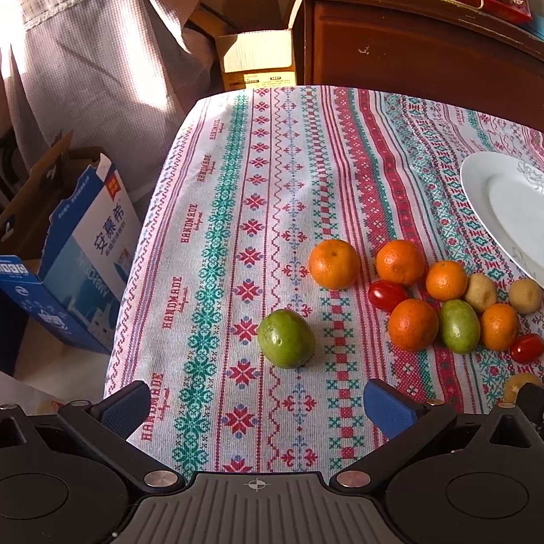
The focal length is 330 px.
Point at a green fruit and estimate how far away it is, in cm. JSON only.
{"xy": [285, 336], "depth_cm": 17.0}
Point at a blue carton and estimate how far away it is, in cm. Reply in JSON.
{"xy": [60, 247], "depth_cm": 37.8}
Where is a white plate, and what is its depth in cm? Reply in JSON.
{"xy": [527, 223], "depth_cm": 23.6}
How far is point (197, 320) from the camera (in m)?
0.207
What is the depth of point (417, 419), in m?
0.088
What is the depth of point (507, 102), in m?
0.305
